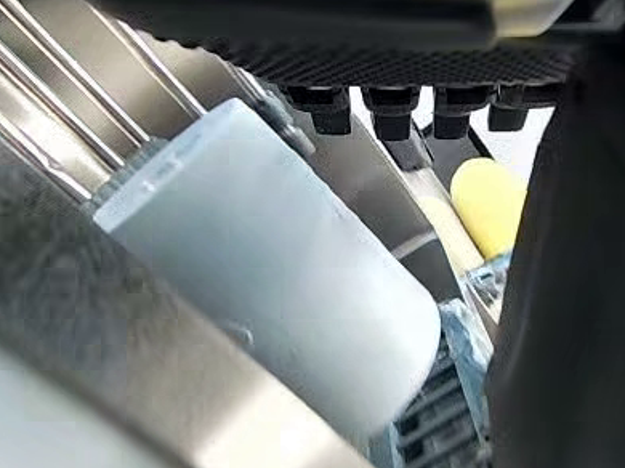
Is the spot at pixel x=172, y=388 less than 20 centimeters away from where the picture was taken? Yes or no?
yes
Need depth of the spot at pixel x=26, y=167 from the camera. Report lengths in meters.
Depth: 0.075 meters.
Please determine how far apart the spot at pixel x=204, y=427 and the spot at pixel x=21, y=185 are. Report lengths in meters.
Looks like 0.042 meters.
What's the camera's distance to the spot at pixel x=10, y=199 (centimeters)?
Estimated at 6.9 centimeters.
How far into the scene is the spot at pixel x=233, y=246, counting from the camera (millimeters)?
I'd estimate 136 millimeters.
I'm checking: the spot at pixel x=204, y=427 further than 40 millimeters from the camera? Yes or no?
yes
